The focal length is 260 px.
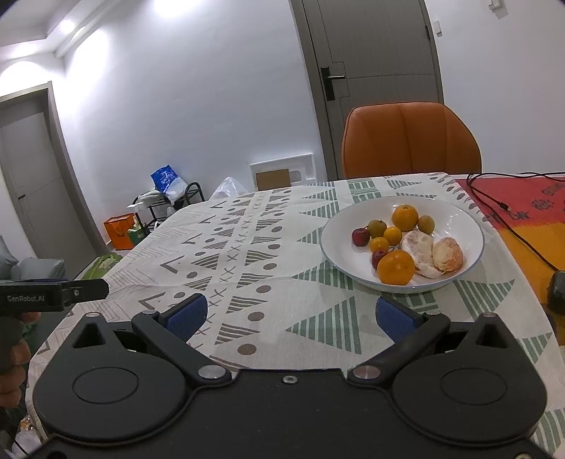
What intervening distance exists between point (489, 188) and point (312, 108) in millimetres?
1397

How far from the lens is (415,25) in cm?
116.2

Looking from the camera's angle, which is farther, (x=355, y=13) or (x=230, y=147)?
(x=230, y=147)

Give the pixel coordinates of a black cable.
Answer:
(494, 201)

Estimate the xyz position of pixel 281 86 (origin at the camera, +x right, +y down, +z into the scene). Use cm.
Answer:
(-6.1, -97.0, 154.8)

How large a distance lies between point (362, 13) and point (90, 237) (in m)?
3.153

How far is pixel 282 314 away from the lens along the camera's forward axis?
0.274 metres

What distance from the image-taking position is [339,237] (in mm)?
344

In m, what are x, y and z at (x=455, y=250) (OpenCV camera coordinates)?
(0.181, 0.019, 0.250)

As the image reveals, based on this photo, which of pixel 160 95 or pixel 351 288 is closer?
pixel 351 288

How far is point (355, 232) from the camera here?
1.133 feet

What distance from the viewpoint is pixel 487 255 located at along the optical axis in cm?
26.0

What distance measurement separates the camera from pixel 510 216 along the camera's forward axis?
13.06 inches

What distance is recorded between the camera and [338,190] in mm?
541

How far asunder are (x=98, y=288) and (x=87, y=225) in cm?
280.1

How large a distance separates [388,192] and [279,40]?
1.512 meters

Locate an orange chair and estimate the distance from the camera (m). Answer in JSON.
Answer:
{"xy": [411, 141], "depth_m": 0.759}

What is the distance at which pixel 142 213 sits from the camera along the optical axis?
2.076 m

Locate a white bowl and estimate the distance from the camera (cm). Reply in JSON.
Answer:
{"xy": [459, 215], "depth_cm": 30.4}

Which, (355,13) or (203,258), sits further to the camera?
(355,13)
